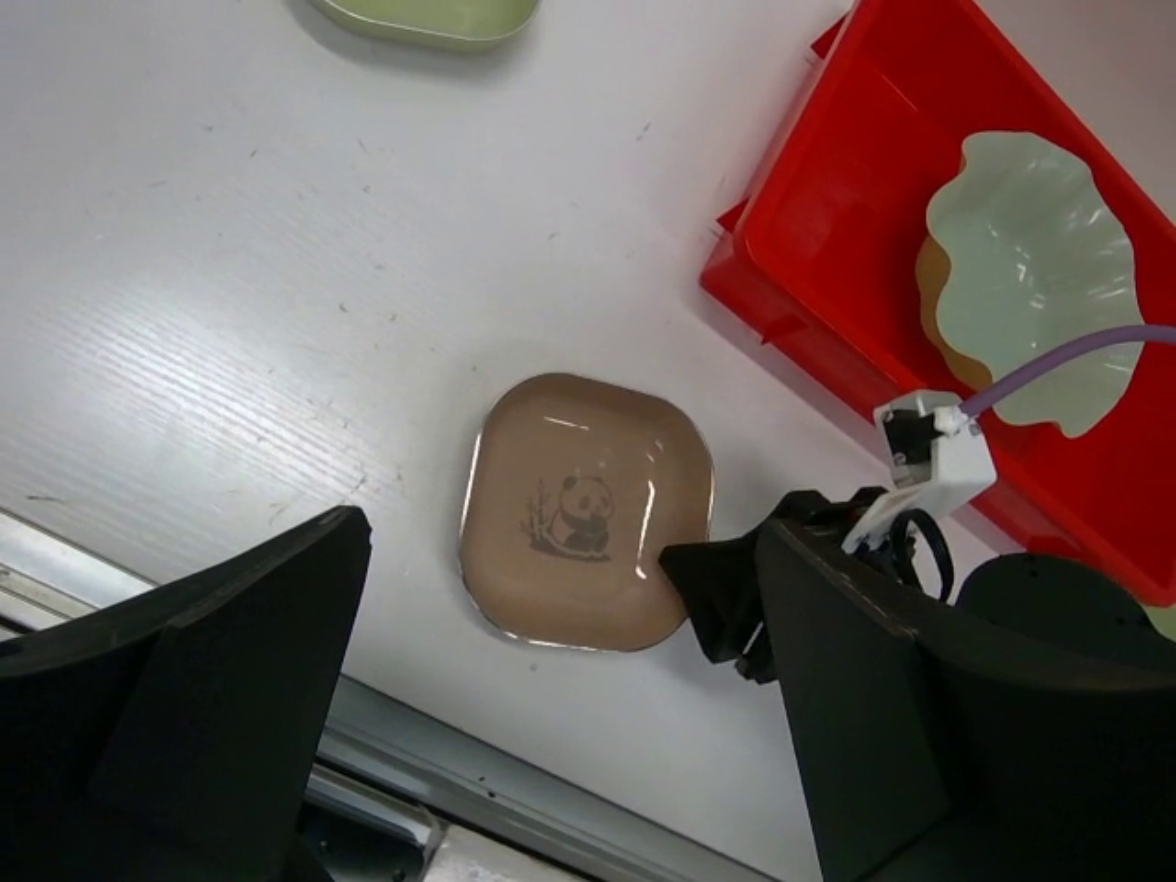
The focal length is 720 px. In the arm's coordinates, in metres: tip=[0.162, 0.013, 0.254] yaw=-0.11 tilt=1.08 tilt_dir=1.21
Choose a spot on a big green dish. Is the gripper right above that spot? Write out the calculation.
Big green dish: pixel (467, 26)
Where the gripper would land: (377, 538)
Gap right in the image ≈ 0.033 m
Gap up in the image ≈ 0.292 m
Image right, in the arm's axes = (cos(yaw), sin(yaw)) = (cos(-0.11), sin(-0.11)) = (0.994, -0.110)
Image up, in the arm's axes = (-sin(yaw), cos(yaw)) = (0.110, 0.994)
Move = gap right * image right + gap up * image up = 0.033 * (0.994, -0.110) + 0.292 * (0.110, 0.994) = (0.065, 0.287) m
Target = tip + move = (0.162, 0.013) + (0.065, 0.287) = (0.227, 0.300) m
Distance to move = sqrt(0.065^2 + 0.287^2) = 0.294 m
Lined up (within 0.02 m)? 0.294 >= 0.02, so no
